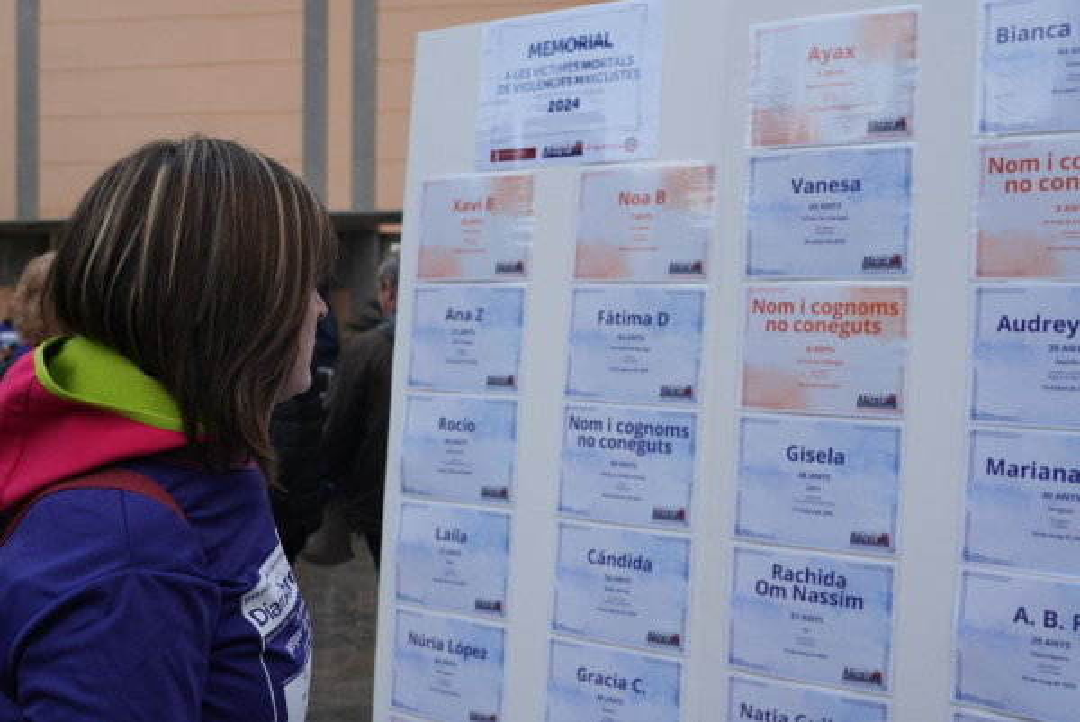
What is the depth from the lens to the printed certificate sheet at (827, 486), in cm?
206.1
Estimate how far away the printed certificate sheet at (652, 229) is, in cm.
229.9
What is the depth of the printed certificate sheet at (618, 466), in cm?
229.7
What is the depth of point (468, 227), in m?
2.53
